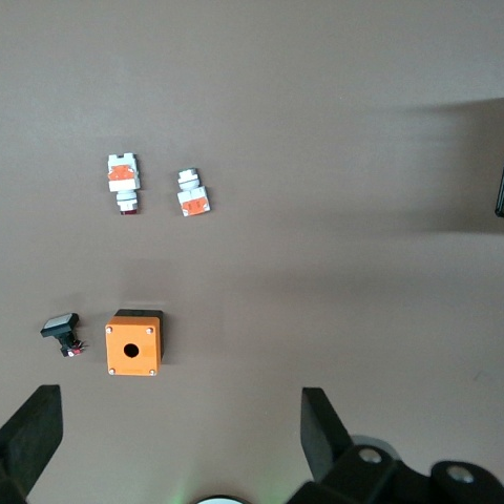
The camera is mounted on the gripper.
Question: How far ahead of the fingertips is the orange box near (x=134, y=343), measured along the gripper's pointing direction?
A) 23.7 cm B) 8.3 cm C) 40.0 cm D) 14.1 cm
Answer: C

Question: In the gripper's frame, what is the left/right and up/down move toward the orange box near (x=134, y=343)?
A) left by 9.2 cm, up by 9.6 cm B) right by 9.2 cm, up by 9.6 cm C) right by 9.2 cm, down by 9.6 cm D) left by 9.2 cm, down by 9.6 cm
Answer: D

